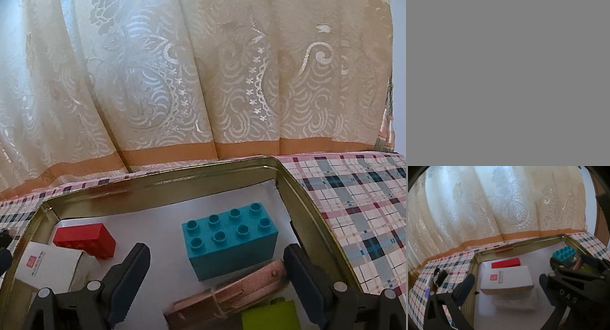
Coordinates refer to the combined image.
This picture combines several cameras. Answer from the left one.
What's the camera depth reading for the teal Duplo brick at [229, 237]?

Approximately 0.121 meters.

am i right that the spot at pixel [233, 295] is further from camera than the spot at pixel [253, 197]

no

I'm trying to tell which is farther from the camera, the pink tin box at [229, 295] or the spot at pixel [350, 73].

I think the spot at pixel [350, 73].

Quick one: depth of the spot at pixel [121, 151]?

0.298 meters, roughly.

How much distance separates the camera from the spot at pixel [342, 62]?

The camera is 0.184 meters from the spot at pixel [342, 62].

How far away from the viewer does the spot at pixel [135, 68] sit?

Looks like 0.215 meters.

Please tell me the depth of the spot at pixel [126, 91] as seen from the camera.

I'd say 0.236 meters.

